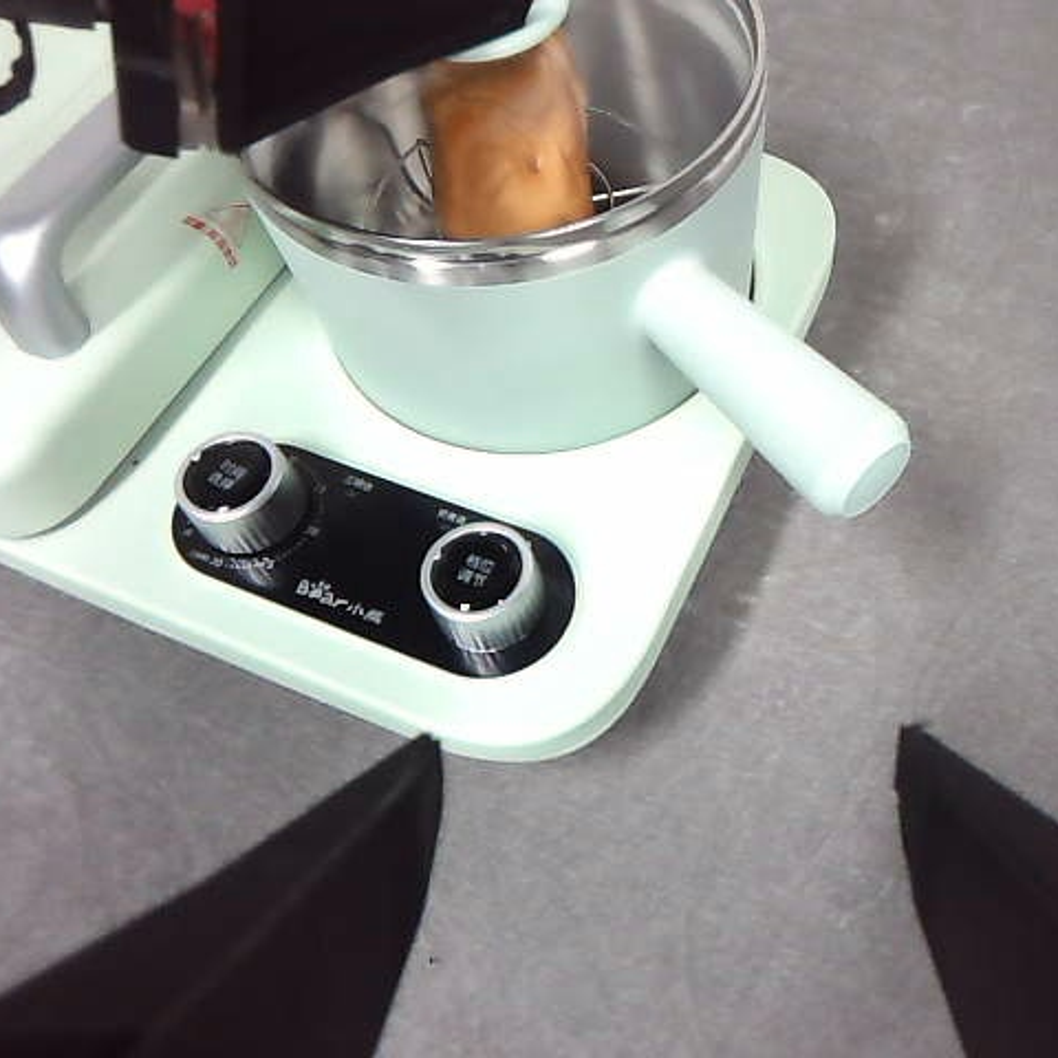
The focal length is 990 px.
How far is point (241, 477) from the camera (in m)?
0.303
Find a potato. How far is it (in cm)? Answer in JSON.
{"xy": [508, 137], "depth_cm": 28.0}
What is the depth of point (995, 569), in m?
0.363
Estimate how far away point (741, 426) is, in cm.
27.0
